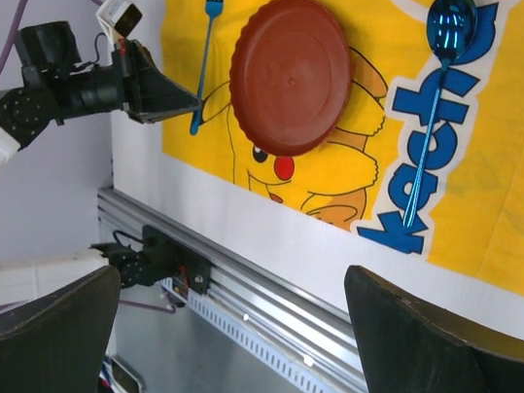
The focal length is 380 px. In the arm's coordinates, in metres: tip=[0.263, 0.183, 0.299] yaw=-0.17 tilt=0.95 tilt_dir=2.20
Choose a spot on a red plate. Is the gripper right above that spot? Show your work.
Red plate: pixel (292, 66)
Where the gripper would land: (454, 183)
Offset right in the image: about -0.189 m
Offset up in the image: about 0.112 m
Image right, in the arm's axes = (cos(yaw), sin(yaw)) = (cos(-0.17), sin(-0.17)) = (0.986, -0.169)
Image up, in the arm's axes = (-sin(yaw), cos(yaw)) = (0.169, 0.986)
Move = offset right * image right + offset up * image up = -0.189 * (0.986, -0.169) + 0.112 * (0.169, 0.986) = (-0.167, 0.142) m
Goal = tip + move = (0.263, 0.183) + (-0.167, 0.142) = (0.096, 0.325) m
Length of the move = sqrt((-0.167)^2 + 0.142^2) = 0.219 m
Lined up (within 0.02 m)? 0.219 >= 0.02, so no
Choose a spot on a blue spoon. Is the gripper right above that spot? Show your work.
Blue spoon: pixel (451, 19)
Where the gripper would land: (454, 183)
Offset right in the image: about -0.014 m
Offset up in the image: about 0.135 m
Image right, in the arm's axes = (cos(yaw), sin(yaw)) = (cos(-0.17), sin(-0.17)) = (0.986, -0.169)
Image up, in the arm's axes = (-sin(yaw), cos(yaw)) = (0.169, 0.986)
Move = offset right * image right + offset up * image up = -0.014 * (0.986, -0.169) + 0.135 * (0.169, 0.986) = (0.009, 0.135) m
Goal = tip + move = (0.263, 0.183) + (0.009, 0.135) = (0.272, 0.318) m
Length of the move = sqrt(0.009^2 + 0.135^2) = 0.135 m
Lined up (within 0.02 m)? 0.135 >= 0.02, so no
